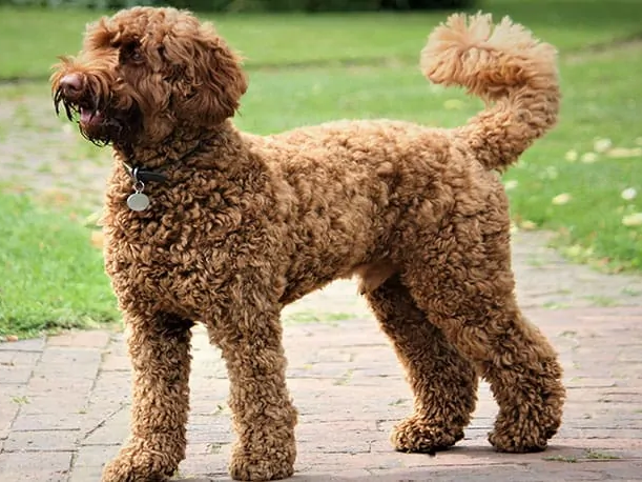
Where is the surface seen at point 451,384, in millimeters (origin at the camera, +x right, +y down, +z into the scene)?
(517, 570, 5269)

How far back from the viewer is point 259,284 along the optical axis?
4.47 meters

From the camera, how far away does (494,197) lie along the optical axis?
5.00m

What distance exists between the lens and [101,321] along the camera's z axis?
6.94 meters

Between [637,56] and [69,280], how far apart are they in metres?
12.6

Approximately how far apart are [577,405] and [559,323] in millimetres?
1344

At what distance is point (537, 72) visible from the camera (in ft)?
17.0

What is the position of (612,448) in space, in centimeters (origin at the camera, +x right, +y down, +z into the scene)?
(112, 80, 514)

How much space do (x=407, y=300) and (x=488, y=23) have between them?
114 centimetres

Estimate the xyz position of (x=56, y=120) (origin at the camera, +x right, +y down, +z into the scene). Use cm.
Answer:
(-276, -126, 1372)

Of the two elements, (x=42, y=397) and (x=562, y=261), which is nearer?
(x=42, y=397)

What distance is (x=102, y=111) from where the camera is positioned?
4.09 meters

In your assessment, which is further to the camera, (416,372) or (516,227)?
(516,227)

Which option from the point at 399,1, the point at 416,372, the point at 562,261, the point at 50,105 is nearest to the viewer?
the point at 416,372

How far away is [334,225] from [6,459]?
153cm

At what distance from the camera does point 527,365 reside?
16.5 ft

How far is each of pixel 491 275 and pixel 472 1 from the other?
71.1 feet

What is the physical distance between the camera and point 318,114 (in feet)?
44.6

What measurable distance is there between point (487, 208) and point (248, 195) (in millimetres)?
1001

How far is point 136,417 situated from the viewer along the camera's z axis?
4623 mm

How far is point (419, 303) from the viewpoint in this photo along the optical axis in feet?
16.5

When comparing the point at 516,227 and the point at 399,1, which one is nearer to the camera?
the point at 516,227

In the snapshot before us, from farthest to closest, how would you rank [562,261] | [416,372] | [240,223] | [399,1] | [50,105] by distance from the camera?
[399,1] → [50,105] → [562,261] → [416,372] → [240,223]
